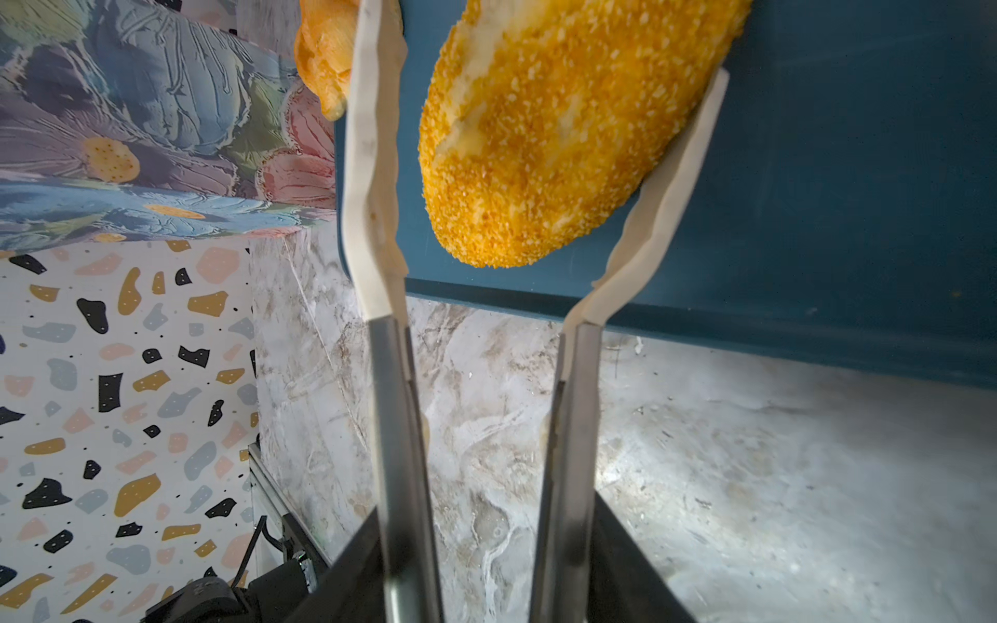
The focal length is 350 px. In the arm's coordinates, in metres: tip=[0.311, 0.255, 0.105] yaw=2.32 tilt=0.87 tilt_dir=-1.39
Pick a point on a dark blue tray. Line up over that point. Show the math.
Dark blue tray: pixel (832, 256)
Going straight down, the gripper lands at: (625, 421)
Error right in the picture ≈ 0.065 m
Error up in the picture ≈ 0.064 m
Picture right, in the arm's axes = (cos(yaw), sin(yaw)) = (cos(2.32), sin(2.32)) = (-0.681, 0.732)
Picture up, in the arm's axes = (-sin(yaw), cos(yaw)) = (-0.732, -0.681)
Move = error right * picture right + error up * picture up = 0.065 * (-0.681, 0.732) + 0.064 * (-0.732, -0.681) = (-0.091, 0.004) m
Target = tip + move = (0.311, 0.255) + (-0.091, 0.004) = (0.220, 0.259) m
Length of the move = sqrt((-0.091)^2 + 0.004^2) = 0.091 m
Lined up before moving (within 0.02 m)? 0.091 >= 0.02, so no
